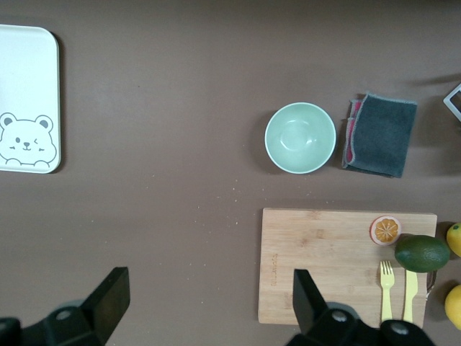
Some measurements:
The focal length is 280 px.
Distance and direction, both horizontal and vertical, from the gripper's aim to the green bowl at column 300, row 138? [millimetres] 138 mm right; 84 mm up.
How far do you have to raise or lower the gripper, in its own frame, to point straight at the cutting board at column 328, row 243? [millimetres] 115 mm down.
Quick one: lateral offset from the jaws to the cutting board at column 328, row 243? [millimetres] 200 mm right.
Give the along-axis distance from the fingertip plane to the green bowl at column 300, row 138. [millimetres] 356 mm.
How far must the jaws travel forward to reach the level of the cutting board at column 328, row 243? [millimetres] 357 mm.
